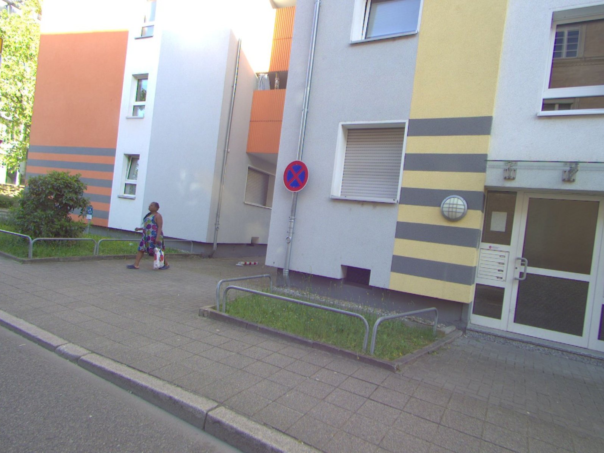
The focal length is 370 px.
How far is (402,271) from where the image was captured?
6188 millimetres

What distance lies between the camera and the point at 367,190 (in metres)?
6.94

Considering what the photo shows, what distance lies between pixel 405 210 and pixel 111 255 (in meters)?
7.44

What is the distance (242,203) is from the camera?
1341cm

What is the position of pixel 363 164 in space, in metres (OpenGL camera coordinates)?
(1.15, 1.11, -7.01)

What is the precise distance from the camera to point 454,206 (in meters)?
5.80

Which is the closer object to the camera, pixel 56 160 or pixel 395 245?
pixel 395 245

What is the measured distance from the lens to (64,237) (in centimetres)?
948

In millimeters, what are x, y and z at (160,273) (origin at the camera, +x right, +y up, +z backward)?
(-3249, -1043, -8509)

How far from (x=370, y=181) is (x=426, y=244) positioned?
61.4 inches

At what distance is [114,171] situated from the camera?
44.9 feet

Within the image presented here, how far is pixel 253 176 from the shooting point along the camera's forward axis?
47.5ft

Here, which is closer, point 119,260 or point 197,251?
point 119,260

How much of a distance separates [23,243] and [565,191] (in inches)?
436

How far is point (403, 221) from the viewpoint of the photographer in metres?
6.28

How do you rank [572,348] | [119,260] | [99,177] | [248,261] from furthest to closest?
[99,177], [248,261], [119,260], [572,348]

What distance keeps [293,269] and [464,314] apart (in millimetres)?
3113

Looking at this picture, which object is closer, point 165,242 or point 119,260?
point 165,242

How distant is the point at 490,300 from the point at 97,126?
47.3 ft

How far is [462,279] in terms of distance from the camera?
573cm

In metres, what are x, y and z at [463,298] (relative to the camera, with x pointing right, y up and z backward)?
(2.48, -1.06, -5.75)

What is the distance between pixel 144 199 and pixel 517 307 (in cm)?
1169

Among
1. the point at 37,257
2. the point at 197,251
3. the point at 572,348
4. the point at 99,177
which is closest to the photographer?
the point at 572,348
